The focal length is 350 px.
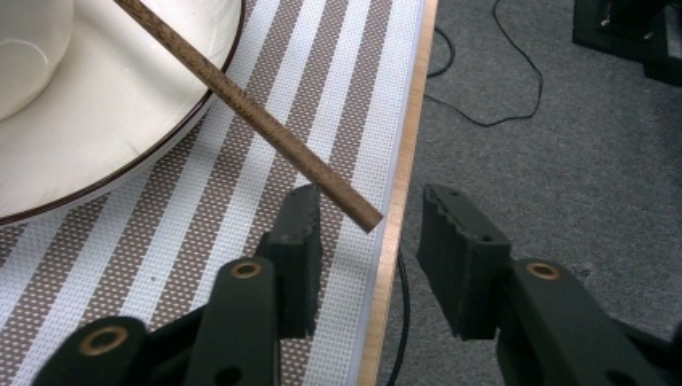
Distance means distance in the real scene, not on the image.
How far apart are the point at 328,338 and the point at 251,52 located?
13.2 centimetres

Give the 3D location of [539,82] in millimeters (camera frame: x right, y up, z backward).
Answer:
(581, 318, -1010)

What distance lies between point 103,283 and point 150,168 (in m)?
0.046

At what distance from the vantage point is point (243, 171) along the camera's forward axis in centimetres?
14.4

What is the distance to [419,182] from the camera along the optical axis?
0.867 metres

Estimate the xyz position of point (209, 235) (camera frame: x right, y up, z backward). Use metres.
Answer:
(-0.050, -0.017, -0.134)

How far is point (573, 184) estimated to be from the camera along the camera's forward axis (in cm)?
90.5

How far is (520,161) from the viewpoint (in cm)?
91.2

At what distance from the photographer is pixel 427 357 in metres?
0.733

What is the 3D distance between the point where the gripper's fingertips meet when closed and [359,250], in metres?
0.029

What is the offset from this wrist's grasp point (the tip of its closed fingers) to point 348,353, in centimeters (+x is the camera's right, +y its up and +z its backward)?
(-0.6, -5.0, -1.0)

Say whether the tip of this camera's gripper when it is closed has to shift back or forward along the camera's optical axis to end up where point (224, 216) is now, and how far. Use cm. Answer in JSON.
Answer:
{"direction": "forward", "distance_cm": 2.4}

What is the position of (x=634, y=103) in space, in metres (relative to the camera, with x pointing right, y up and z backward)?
(0.864, 0.259, -1.017)

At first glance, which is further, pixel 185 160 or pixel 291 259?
pixel 185 160

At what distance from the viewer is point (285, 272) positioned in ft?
0.242

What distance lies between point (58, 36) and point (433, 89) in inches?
37.21

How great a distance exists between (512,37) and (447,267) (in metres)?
1.203

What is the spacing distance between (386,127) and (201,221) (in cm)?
8.8

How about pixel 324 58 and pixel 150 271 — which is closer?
pixel 150 271

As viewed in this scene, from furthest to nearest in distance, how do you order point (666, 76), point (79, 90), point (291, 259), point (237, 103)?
point (666, 76)
point (79, 90)
point (237, 103)
point (291, 259)

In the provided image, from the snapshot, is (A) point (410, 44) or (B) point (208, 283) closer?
(B) point (208, 283)

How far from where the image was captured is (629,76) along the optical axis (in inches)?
41.46

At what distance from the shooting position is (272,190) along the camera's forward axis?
14.3cm

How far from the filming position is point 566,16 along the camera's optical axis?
1.116 metres

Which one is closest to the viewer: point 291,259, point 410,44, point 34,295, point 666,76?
point 291,259

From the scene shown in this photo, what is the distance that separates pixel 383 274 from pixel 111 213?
11.1 centimetres

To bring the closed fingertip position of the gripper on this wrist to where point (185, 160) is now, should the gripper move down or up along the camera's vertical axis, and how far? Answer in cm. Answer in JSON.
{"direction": "up", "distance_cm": 2.0}
